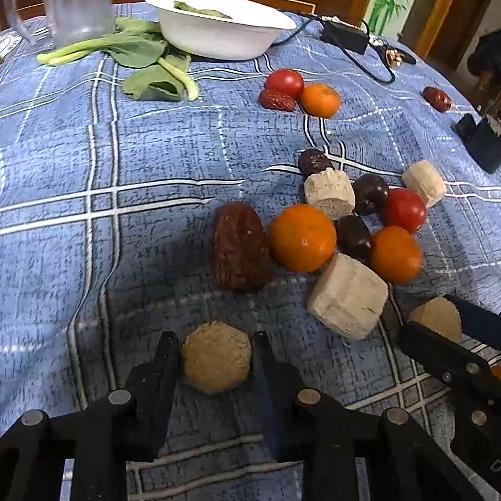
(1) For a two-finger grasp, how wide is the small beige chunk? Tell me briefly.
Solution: The small beige chunk: about 2.7 centimetres.
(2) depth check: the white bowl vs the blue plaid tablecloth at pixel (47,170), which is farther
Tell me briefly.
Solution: It's the white bowl.
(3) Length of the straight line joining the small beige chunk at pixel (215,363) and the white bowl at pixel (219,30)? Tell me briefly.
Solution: It comes to 24.8 centimetres.
